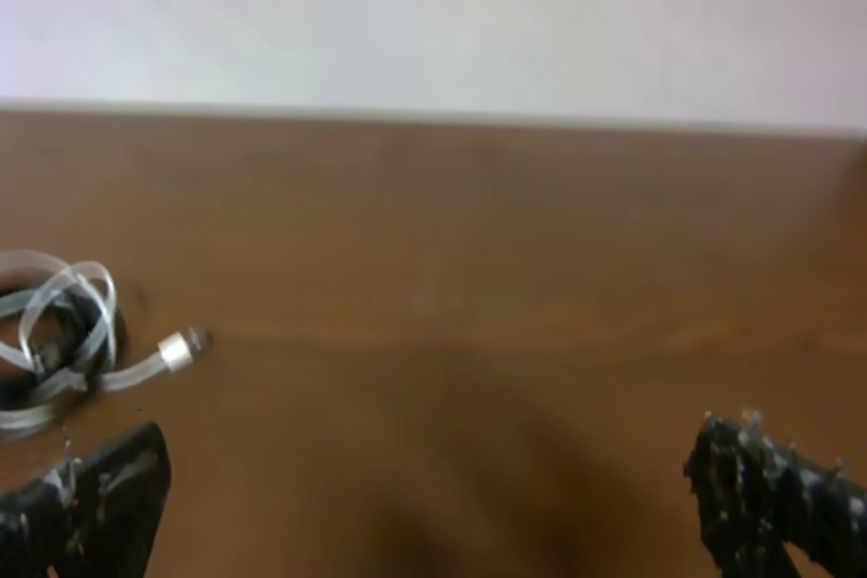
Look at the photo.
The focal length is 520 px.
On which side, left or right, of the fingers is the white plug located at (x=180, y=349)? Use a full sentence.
Relative to the end effector, the white plug located at (x=180, y=349) falls on the left.
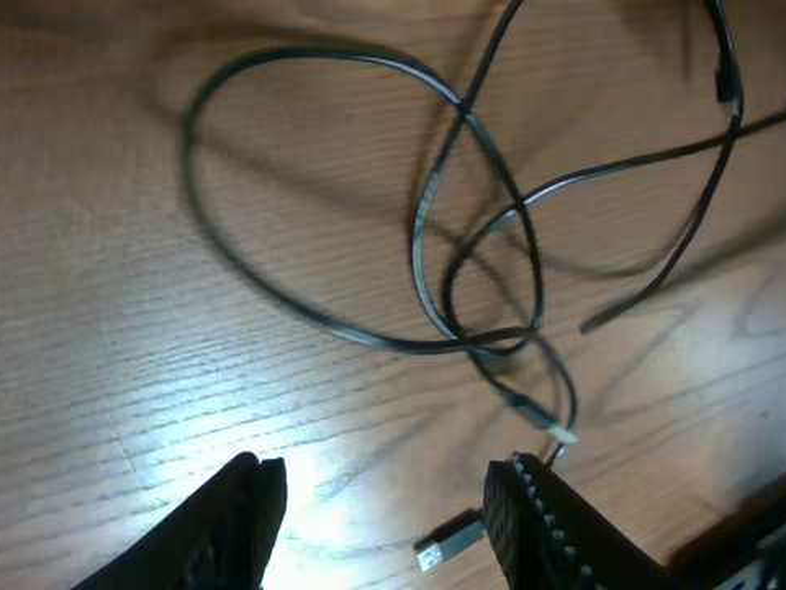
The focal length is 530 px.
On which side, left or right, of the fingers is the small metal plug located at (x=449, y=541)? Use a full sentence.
Relative to the end effector, the small metal plug located at (x=449, y=541) falls on the right.
